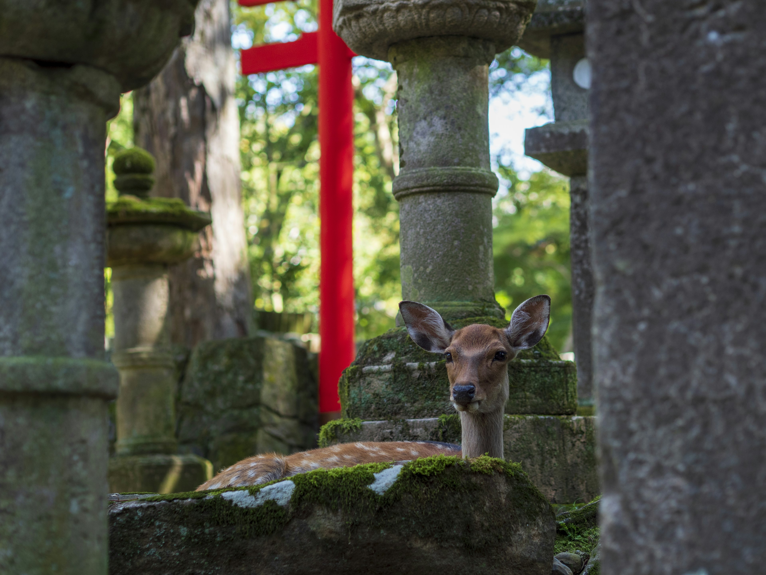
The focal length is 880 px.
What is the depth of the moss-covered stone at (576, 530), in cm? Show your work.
Edges: (578, 503), (577, 572)
Actual size ≈ 32.4 cm
Apparent size = √((578 - 577)² + (572 - 503)²) = 69 px
Distance = focal length · actual size / apparent size = 880 · 32.4 / 69 = 413.2 cm
